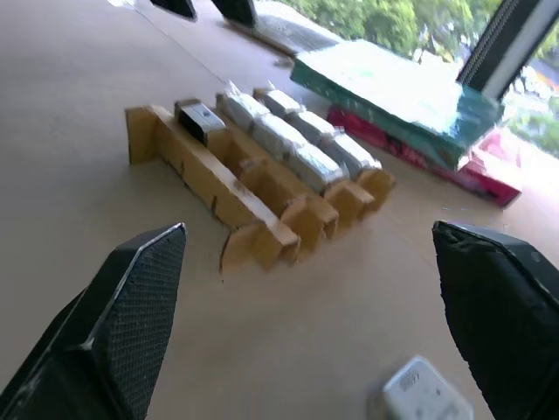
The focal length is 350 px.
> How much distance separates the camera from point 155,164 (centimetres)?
The depth is 30.5 cm.
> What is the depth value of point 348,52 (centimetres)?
It's 47.3 cm away.
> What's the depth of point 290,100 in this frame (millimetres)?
It's 333 mm away.
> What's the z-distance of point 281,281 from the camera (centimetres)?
About 24.3 cm from the camera.
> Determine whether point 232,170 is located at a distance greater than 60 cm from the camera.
no
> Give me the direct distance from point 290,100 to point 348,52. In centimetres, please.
Roughly 19.9 cm.
